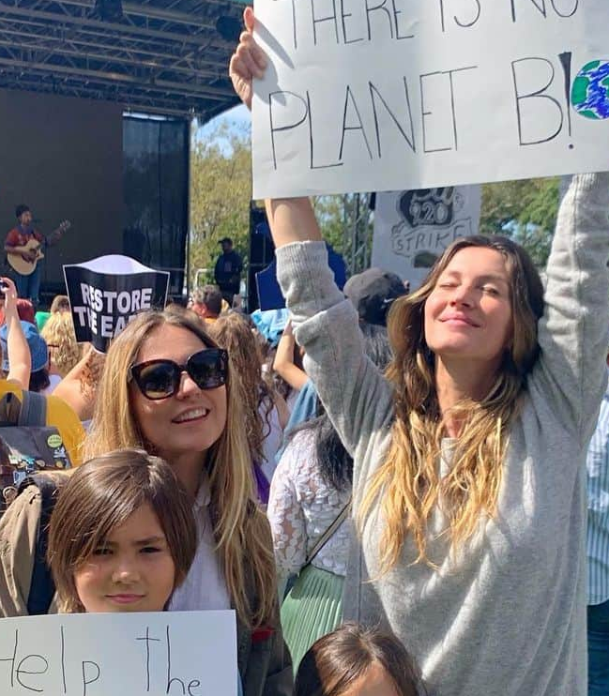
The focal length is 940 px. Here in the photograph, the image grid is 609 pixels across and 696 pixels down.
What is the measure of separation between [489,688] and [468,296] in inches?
26.4

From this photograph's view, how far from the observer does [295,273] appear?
5.78 ft

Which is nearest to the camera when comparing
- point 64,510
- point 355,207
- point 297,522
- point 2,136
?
point 64,510

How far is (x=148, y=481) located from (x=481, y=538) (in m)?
0.57

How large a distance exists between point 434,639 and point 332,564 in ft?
3.03

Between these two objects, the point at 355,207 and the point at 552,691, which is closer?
the point at 552,691

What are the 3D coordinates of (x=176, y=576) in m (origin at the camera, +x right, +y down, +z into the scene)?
(-0.22, 0.40, 1.62)

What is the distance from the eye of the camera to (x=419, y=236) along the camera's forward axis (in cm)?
703

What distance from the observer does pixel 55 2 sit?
50.0ft

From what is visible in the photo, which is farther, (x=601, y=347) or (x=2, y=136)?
(x=2, y=136)

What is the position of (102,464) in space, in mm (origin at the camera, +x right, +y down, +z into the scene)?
(-346, 201, 1591)

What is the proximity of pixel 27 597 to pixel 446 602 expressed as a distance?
2.35ft

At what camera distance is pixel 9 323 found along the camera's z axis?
3652mm

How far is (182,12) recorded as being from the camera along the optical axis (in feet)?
52.1

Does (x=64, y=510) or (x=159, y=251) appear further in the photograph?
(x=159, y=251)

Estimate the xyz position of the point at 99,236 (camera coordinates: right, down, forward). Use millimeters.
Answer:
(-4584, -2479, 21062)

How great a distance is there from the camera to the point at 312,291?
1.76 metres

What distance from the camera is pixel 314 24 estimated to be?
1.84 m

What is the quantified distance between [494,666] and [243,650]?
0.43 metres

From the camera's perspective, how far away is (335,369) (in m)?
1.78

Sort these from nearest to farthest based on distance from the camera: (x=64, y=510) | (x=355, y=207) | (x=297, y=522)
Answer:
1. (x=64, y=510)
2. (x=297, y=522)
3. (x=355, y=207)

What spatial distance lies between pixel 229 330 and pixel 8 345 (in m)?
0.83

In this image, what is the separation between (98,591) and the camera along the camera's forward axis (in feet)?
5.05
